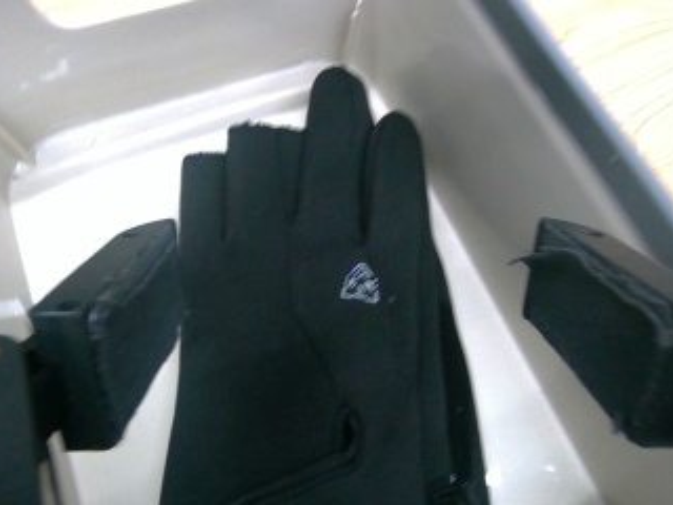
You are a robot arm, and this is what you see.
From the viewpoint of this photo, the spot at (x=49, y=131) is 21.7 cm away.
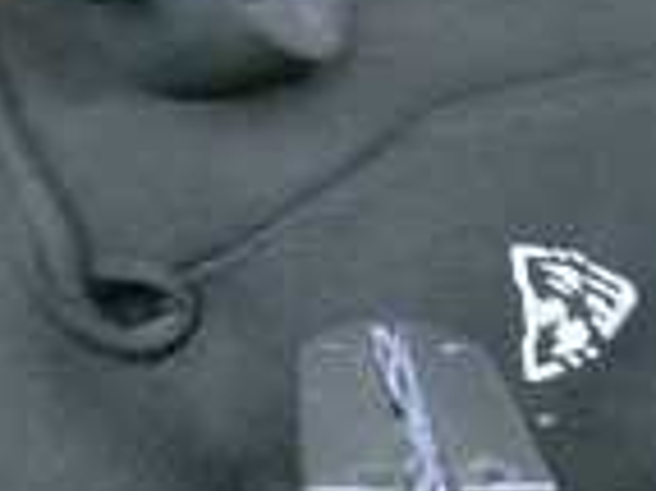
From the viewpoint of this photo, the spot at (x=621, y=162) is 15.8 cm away.
